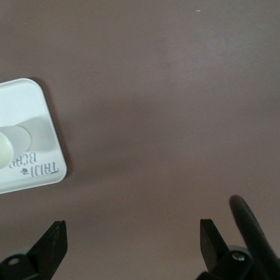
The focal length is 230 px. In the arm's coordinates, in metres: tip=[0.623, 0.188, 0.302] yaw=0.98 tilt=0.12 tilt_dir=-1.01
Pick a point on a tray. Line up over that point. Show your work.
Tray: pixel (11, 98)
Where the gripper would land: (148, 135)
Error right in the picture ≈ -0.271 m
Error up in the picture ≈ 0.077 m
Picture right, in the arm's axes = (cos(yaw), sin(yaw)) = (cos(0.98), sin(0.98)) = (0.557, 0.830)
Picture up, in the arm's axes = (-sin(yaw), cos(yaw)) = (-0.830, 0.557)
Move = error right × picture right + error up × picture up = -0.271 × (0.557, 0.830) + 0.077 × (-0.830, 0.557) = (-0.215, -0.182) m
Target = tip + move = (0.623, 0.188) + (-0.215, -0.182) = (0.408, 0.006) m
Length of the move = √((-0.215)² + (-0.182)²) = 0.282 m
Already lined up (within 0.02 m)? 0.282 ≥ 0.02, so no
